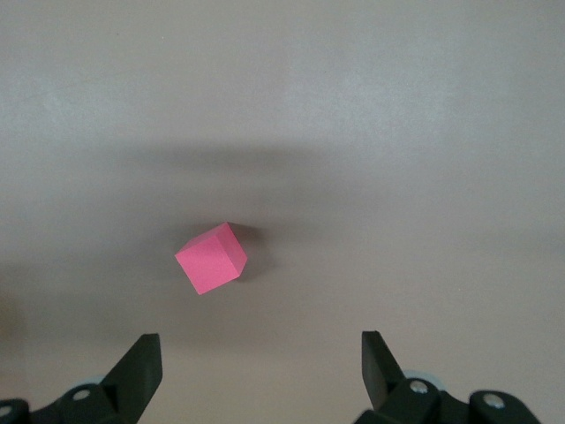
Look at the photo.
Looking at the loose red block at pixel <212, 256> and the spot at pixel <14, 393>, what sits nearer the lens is the loose red block at pixel <212, 256>.
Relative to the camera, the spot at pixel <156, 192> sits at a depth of 0.46 m.
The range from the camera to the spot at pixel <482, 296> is 0.46 m.
